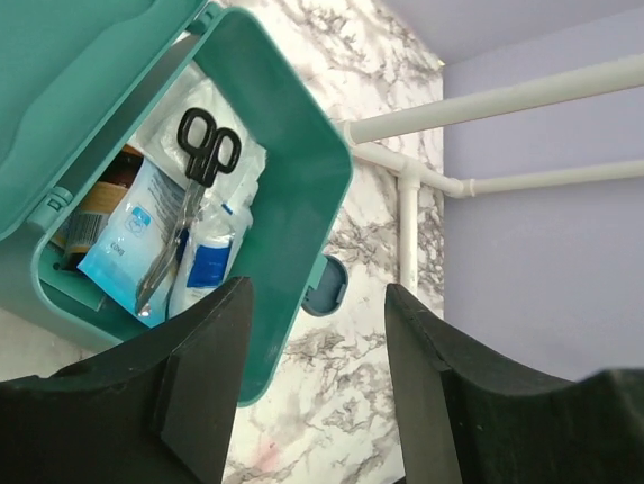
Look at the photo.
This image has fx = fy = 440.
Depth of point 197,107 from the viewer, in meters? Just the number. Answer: 0.310
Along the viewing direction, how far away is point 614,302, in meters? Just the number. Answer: 0.650
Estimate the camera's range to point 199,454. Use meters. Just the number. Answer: 0.093
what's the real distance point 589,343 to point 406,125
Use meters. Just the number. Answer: 0.478
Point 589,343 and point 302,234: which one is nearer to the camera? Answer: point 302,234
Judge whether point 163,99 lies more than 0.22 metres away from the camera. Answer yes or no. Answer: yes
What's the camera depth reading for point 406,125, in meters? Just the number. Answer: 0.450
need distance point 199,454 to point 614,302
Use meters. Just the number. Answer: 0.729
